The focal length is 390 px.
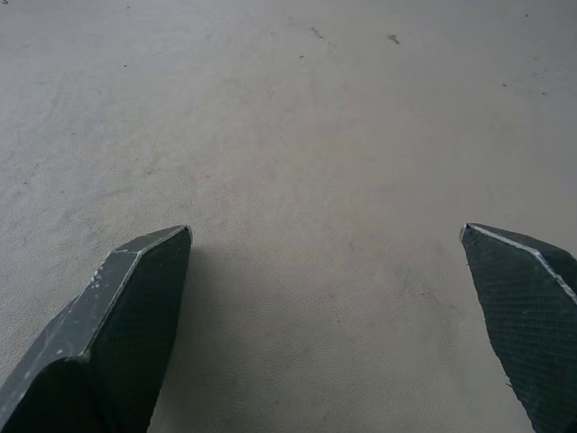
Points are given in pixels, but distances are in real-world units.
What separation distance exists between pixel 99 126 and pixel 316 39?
105 mm

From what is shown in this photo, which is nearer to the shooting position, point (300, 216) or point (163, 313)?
point (163, 313)

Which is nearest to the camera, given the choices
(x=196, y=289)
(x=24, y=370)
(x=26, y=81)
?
(x=24, y=370)

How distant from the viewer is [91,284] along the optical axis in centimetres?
6.8

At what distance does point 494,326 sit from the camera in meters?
0.09

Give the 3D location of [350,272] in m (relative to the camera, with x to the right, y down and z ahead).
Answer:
(0.017, 0.015, 0.107)

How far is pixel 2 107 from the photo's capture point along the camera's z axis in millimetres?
124

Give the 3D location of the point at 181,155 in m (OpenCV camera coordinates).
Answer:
(-0.034, -0.019, 0.124)

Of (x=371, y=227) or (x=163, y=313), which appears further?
(x=371, y=227)

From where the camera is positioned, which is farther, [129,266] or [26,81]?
[26,81]

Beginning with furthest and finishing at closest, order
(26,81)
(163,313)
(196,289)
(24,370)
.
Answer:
(26,81), (196,289), (163,313), (24,370)

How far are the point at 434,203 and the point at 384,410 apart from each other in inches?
2.64

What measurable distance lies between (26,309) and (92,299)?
38 millimetres

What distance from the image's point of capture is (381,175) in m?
0.13

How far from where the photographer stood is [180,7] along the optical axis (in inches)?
6.97

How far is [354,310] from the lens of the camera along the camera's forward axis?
10.1 cm

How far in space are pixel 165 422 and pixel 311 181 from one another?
0.08m

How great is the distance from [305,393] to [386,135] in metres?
0.10

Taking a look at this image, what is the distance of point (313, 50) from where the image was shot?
6.80 inches

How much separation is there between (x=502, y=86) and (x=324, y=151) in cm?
10.6

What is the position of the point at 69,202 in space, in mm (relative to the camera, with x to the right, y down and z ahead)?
(-61, -4, 108)

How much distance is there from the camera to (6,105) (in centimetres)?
12.5

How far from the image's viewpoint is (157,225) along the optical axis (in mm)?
108
